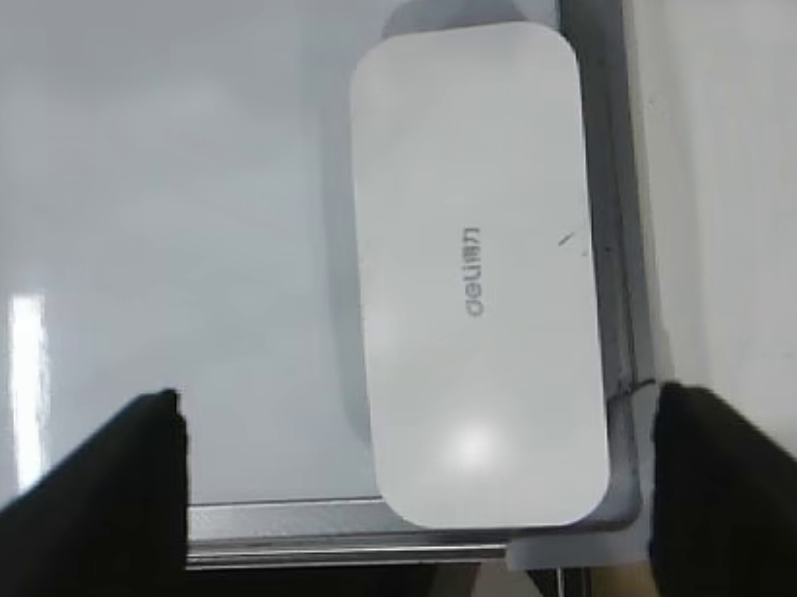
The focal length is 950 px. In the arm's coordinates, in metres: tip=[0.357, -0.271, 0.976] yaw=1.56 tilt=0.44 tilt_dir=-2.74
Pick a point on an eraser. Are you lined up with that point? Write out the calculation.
Eraser: pixel (478, 305)
Where the gripper would land: (494, 337)
Error right in the picture ≈ -0.004 m
Error up in the picture ≈ 0.009 m
Picture right, in the arm's axes = (cos(yaw), sin(yaw)) = (cos(1.56), sin(1.56)) = (0.011, 1.000)
Picture up, in the arm's axes = (-sin(yaw), cos(yaw)) = (-1.000, 0.011)
Move = error right × picture right + error up × picture up = -0.004 × (0.011, 1.000) + 0.009 × (-1.000, 0.011) = (-0.009, -0.004) m
New position = tip + move = (0.357, -0.271) + (-0.009, -0.004) = (0.348, -0.275) m
Distance to move = √((-0.009)² + (-0.004)²) = 0.010 m
Lined up (within 0.02 m)? 0.010 < 0.02, so yes
